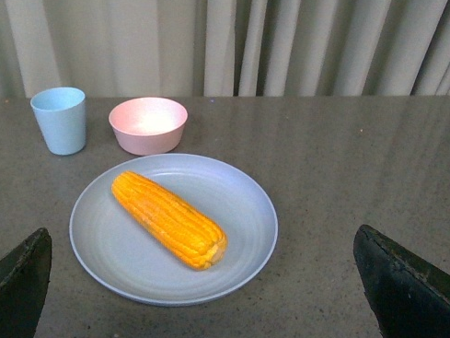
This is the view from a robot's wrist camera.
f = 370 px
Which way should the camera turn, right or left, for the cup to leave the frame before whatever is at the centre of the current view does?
right

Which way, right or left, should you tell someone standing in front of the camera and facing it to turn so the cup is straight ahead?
right

